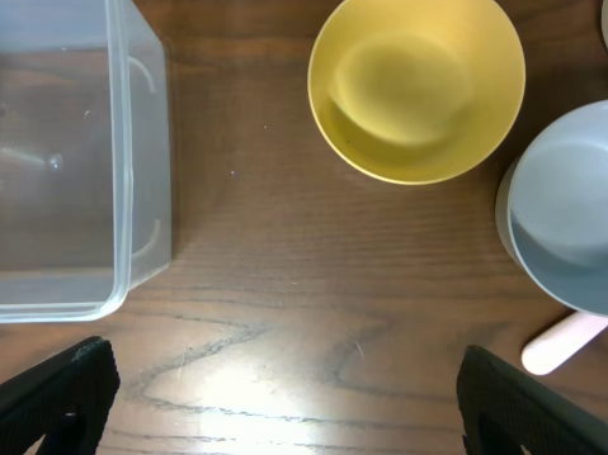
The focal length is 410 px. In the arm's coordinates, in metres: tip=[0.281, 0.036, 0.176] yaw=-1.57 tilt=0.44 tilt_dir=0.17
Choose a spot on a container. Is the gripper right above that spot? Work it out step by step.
Container: at (26, 221)
Spot straight below the gripper: (303, 278)
Error right in the image ≈ -0.201 m
Error up in the image ≈ 0.039 m
Image right, in the arm's axes = (cos(yaw), sin(yaw)) = (cos(-1.57), sin(-1.57)) = (0.001, -1.000)
Image up, in the arm's axes = (-sin(yaw), cos(yaw)) = (1.000, 0.001)
Move = error right × image right + error up × image up = -0.201 × (0.001, -1.000) + 0.039 × (1.000, 0.001) = (0.039, 0.201) m
Target = tip + move = (0.281, 0.036) + (0.039, 0.201) = (0.320, 0.237) m
Distance to move = √(0.039² + 0.201²) = 0.205 m
Lined up (within 0.02 m)? 0.205 ≥ 0.02, so no
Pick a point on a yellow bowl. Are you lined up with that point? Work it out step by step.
Yellow bowl: at (418, 60)
Spot straight below the gripper: (303, 278)
Error right in the image ≈ 0.075 m
Error up in the image ≈ 0.145 m
Image right, in the arm's axes = (cos(yaw), sin(yaw)) = (cos(-1.57), sin(-1.57)) = (0.001, -1.000)
Image up, in the arm's axes = (-sin(yaw), cos(yaw)) = (1.000, 0.001)
Move = error right × image right + error up × image up = 0.075 × (0.001, -1.000) + 0.145 × (1.000, 0.001) = (0.145, -0.075) m
Target = tip + move = (0.281, 0.036) + (0.145, -0.075) = (0.426, -0.039) m
Distance to move = √(0.145² + (-0.075)²) = 0.163 m
Lined up (within 0.02 m)? 0.163 ≥ 0.02, so no
